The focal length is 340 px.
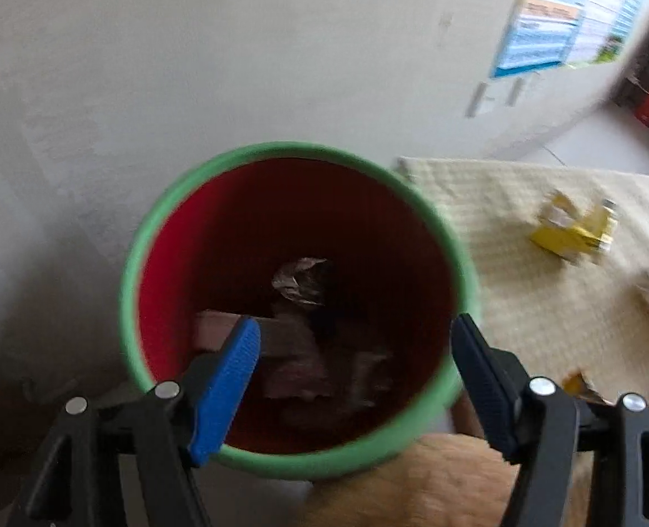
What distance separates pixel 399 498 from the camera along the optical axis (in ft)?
0.391

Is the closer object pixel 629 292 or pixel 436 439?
pixel 436 439

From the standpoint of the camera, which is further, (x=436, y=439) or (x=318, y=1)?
(x=318, y=1)

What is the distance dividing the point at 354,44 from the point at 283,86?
0.098 metres

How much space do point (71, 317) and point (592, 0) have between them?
1299 millimetres

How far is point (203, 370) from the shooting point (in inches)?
3.51

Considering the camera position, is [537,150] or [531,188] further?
[537,150]

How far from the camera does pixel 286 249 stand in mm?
346

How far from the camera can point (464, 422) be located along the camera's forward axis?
0.670 ft

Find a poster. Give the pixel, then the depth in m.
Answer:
[570, 12], 0.477 m

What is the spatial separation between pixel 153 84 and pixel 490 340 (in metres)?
0.353

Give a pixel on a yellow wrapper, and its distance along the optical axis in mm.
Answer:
[577, 230], 233 mm

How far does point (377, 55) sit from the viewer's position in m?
0.366

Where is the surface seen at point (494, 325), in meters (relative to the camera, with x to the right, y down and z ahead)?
(0.127, 0.049, 0.234)

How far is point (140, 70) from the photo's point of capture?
231 millimetres

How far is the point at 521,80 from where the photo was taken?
1.998 feet

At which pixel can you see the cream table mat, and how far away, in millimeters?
[526, 283], 254 millimeters

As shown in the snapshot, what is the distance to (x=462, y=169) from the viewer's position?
31.6 cm

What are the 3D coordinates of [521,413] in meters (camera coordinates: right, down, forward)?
(0.046, 0.037, 0.066)

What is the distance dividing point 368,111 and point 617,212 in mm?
368
